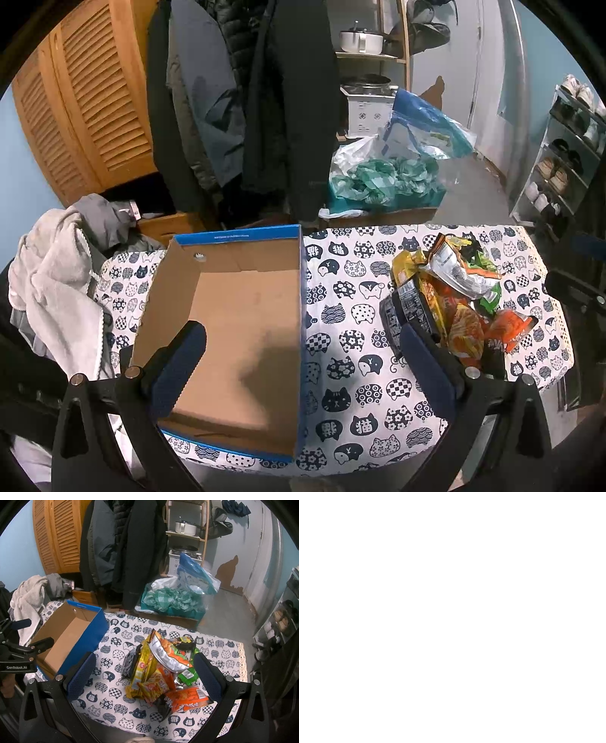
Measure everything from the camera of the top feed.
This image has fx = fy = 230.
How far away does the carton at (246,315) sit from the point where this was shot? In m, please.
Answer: It's about 0.382 m away.
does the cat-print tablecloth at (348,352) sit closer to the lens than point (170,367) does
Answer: No
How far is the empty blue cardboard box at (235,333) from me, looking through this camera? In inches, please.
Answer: I'd estimate 14.2 in.
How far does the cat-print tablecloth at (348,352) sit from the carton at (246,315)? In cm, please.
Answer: 18.1 cm or so.
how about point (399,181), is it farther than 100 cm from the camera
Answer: No
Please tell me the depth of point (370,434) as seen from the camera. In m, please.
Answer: The depth is 0.238 m.
